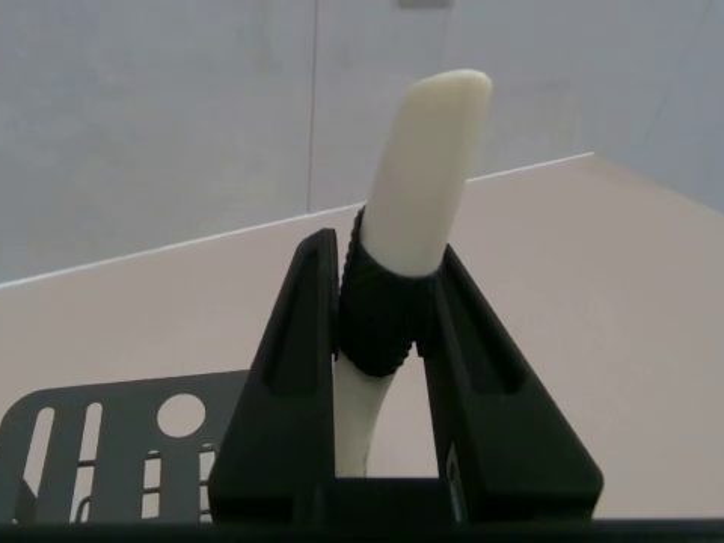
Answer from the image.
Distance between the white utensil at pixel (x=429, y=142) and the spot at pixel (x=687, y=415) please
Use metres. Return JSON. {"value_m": 0.540}
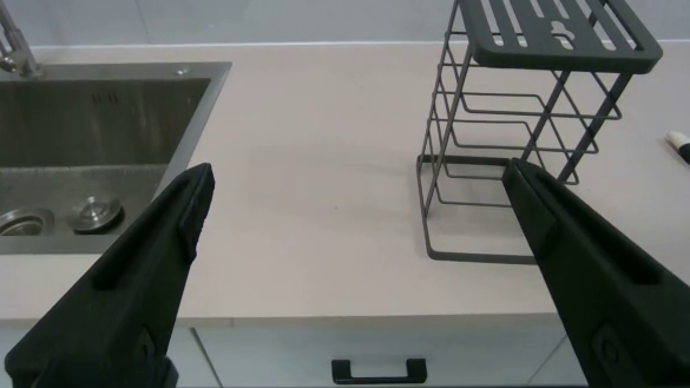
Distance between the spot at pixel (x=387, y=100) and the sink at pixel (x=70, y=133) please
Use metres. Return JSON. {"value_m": 0.563}
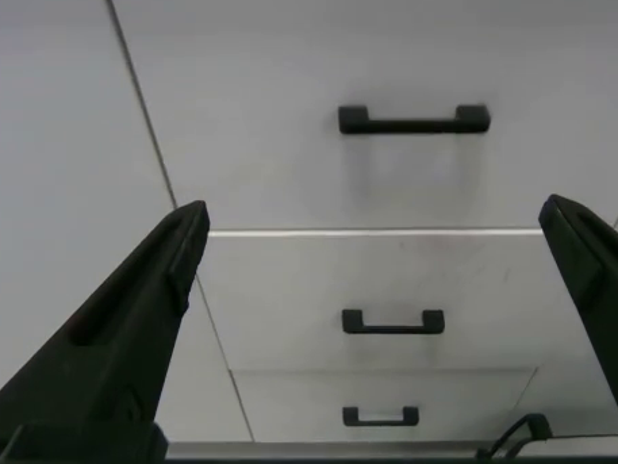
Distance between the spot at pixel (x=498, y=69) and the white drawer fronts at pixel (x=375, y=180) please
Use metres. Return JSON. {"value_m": 0.113}
